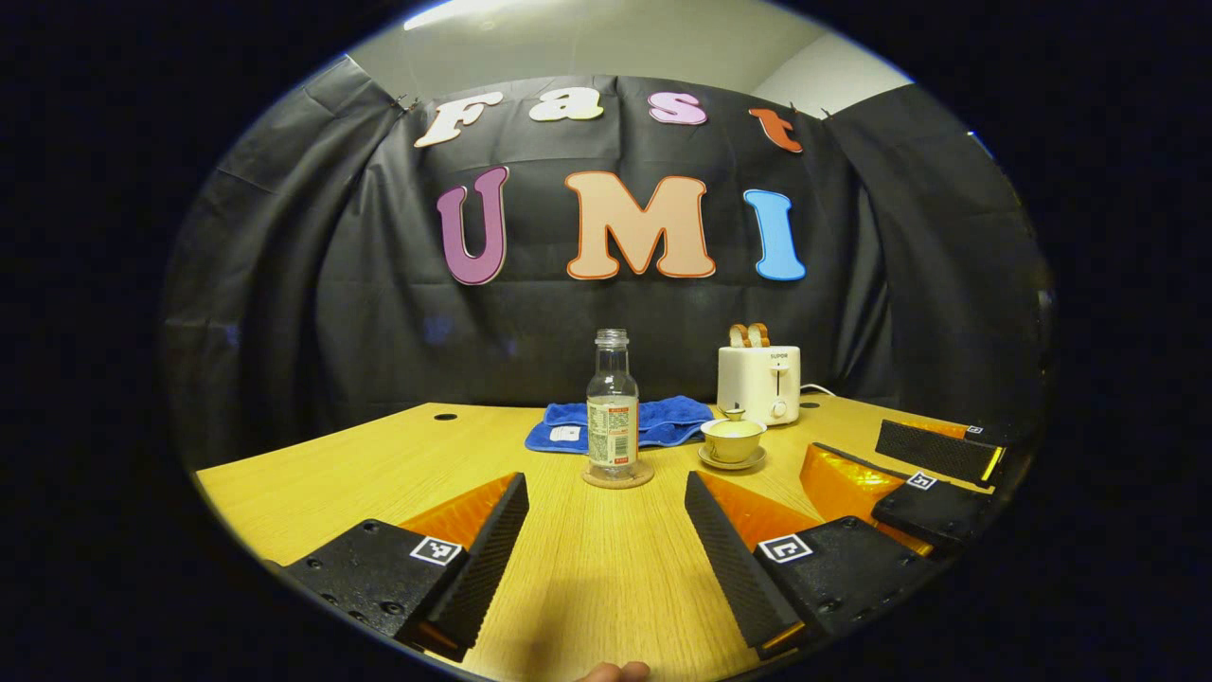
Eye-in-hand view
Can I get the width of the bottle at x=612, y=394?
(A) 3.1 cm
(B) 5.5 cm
(B) 5.5 cm
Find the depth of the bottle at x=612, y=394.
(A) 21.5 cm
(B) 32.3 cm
(B) 32.3 cm
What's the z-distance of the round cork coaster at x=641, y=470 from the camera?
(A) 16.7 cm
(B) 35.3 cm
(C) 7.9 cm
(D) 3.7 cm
(B) 35.3 cm
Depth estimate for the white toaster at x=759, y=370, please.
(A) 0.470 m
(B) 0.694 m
(A) 0.470 m
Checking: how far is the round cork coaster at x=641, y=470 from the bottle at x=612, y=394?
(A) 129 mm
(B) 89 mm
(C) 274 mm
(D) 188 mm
(A) 129 mm
